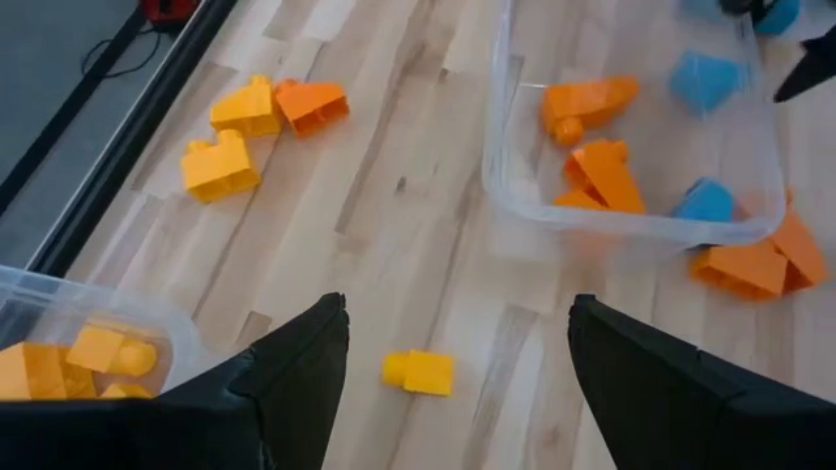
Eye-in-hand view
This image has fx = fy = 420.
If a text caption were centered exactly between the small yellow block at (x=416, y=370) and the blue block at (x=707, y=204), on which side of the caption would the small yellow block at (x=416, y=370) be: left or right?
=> left
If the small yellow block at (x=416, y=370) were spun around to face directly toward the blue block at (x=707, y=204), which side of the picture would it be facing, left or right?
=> right
